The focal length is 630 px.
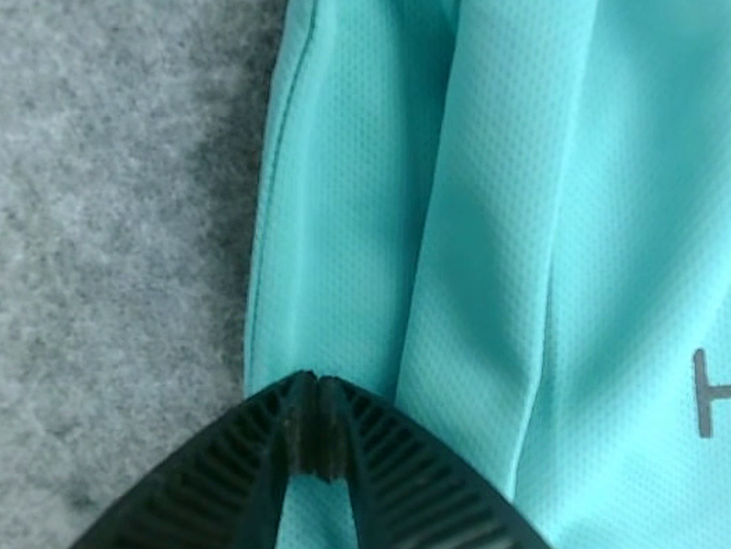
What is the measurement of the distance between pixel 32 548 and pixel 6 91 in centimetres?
8.9

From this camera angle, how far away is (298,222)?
4.61 inches

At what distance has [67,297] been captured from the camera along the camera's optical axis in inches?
4.89

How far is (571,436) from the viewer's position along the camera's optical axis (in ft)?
0.385

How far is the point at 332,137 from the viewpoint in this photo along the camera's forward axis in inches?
4.61

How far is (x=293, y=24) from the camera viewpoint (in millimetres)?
113

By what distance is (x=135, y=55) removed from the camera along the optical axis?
12.1 centimetres

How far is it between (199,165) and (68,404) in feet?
0.175

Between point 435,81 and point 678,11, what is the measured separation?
4.7 centimetres

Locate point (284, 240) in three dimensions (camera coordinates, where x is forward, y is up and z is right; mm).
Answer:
(116, 6, -15)

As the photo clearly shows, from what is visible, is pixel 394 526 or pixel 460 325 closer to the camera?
pixel 394 526

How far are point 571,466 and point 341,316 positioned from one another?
0.166 feet

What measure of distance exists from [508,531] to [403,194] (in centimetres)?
6.1

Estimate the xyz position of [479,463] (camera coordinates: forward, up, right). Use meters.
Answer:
(0.113, -0.034, 0.020)

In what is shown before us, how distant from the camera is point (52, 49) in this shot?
0.120 meters

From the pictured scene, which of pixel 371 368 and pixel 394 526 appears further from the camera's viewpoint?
pixel 371 368

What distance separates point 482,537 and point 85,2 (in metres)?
0.115

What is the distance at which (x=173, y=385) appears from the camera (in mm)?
127

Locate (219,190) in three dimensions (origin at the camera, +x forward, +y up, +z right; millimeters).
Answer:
(124, 17, -29)

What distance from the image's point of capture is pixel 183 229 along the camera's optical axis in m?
0.124
